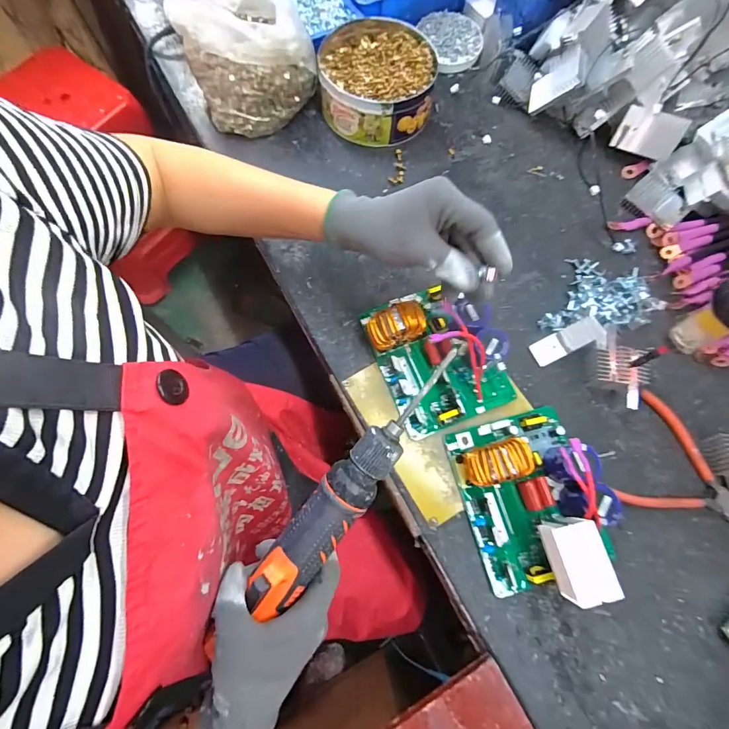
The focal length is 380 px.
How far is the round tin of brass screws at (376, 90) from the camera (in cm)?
49.7
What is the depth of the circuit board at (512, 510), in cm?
34.2
